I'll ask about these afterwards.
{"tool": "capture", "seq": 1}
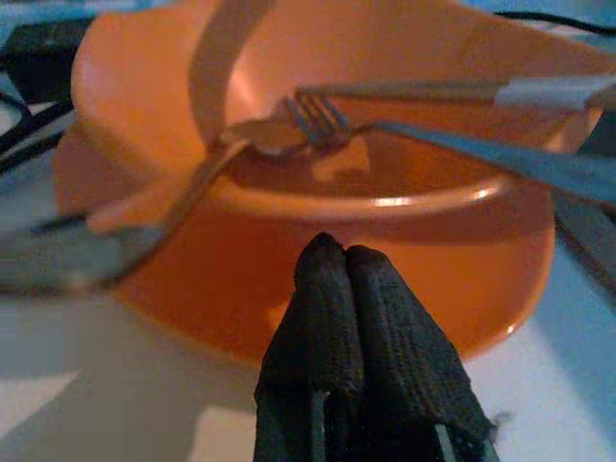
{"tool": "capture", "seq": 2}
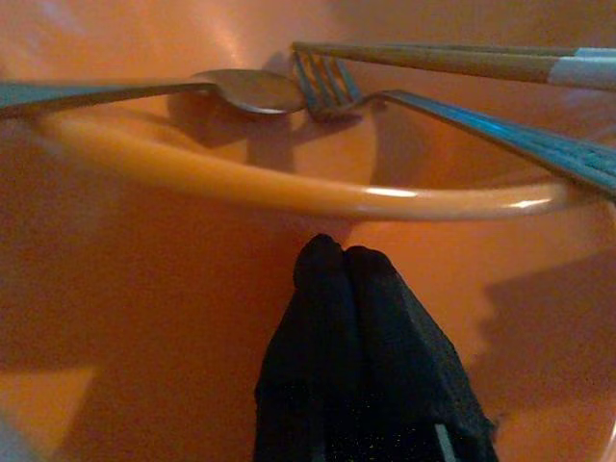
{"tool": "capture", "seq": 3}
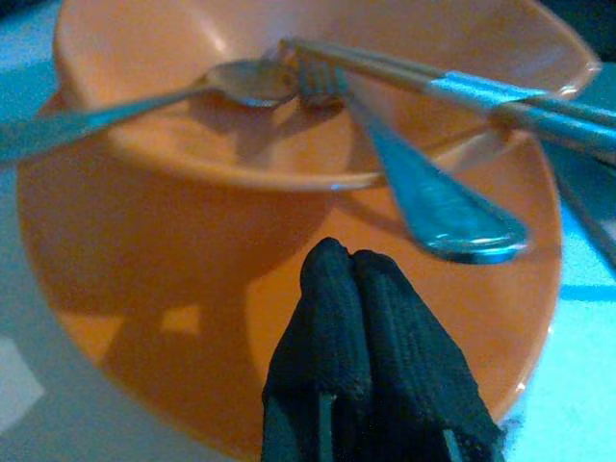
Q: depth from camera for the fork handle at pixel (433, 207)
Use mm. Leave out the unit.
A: 85
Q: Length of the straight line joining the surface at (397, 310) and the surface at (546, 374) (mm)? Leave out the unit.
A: 109
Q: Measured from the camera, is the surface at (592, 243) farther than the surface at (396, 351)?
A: Yes.
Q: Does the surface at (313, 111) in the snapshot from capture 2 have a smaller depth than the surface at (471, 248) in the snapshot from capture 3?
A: No.
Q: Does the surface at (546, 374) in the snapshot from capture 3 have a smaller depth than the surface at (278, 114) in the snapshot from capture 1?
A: Yes.
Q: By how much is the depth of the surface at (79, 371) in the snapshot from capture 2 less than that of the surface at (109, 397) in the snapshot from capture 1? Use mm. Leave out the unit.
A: 40
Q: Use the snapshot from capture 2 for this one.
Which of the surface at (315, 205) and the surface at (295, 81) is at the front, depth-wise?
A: surface at (315, 205)
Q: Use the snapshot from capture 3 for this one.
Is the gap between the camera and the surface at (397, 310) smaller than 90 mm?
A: Yes.
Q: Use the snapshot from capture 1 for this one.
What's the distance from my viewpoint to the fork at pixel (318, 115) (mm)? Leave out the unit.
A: 175
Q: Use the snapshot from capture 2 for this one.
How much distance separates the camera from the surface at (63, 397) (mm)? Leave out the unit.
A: 80
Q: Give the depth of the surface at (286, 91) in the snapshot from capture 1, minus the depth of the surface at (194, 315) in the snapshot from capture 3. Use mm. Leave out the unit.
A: 50
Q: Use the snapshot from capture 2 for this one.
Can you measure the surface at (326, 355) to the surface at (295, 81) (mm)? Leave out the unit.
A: 109
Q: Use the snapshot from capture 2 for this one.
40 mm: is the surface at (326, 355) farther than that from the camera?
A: Yes.
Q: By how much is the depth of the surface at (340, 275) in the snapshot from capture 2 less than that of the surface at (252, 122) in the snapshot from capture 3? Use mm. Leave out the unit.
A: 93
